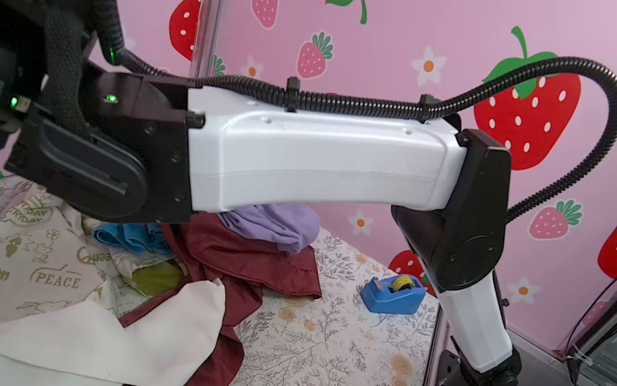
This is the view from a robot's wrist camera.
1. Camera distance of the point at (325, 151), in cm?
Depth: 21.2 centimetres.
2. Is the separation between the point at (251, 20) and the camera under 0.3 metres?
no
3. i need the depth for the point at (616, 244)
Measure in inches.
The camera is 23.9 inches from the point at (616, 244).
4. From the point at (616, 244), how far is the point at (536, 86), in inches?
Around 12.1 inches.
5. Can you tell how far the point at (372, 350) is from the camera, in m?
Somewhere near 0.553 metres.
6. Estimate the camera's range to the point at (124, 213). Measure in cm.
Roughly 18.5 centimetres.
